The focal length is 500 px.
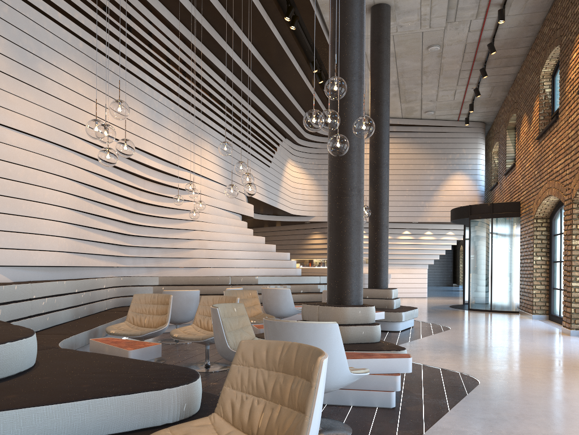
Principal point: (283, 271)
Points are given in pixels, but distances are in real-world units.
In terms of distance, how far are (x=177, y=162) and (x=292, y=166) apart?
823 centimetres

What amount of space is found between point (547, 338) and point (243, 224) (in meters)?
6.61

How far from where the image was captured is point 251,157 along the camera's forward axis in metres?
12.6

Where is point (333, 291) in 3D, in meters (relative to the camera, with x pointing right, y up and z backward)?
(0.51, -0.20, -5.09)

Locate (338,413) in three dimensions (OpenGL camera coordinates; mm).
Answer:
(410, -1063, -3734)

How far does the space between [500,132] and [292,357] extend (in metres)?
15.8

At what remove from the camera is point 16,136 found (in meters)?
5.29

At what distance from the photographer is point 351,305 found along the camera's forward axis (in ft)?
16.3

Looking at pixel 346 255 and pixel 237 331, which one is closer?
pixel 237 331

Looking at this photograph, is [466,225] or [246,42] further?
[466,225]

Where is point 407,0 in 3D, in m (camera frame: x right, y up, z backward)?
(2.27, 4.97, -9.15)

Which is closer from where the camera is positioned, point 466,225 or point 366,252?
point 466,225

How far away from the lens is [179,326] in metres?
8.39

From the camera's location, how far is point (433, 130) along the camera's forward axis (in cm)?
1700

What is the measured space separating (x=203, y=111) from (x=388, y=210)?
4097mm

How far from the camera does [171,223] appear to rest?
9243 millimetres

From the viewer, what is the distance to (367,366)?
3964mm

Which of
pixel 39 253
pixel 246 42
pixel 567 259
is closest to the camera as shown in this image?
pixel 39 253

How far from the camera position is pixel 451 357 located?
6.14 metres

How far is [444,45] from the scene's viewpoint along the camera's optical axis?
37.0 ft

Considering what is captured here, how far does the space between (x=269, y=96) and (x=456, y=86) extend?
532 cm

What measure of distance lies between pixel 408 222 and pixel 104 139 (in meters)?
14.6

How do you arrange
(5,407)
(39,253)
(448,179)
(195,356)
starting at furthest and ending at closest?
(448,179) → (195,356) → (39,253) → (5,407)
